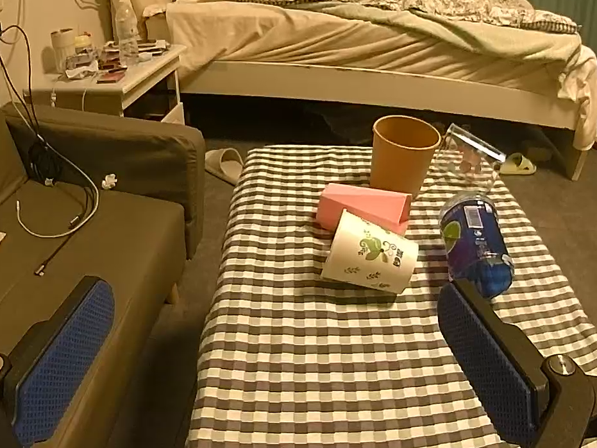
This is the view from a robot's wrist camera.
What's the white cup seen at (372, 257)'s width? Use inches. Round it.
2 in.
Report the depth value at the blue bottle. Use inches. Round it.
14 in.
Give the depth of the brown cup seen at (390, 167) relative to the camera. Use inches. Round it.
19 in.
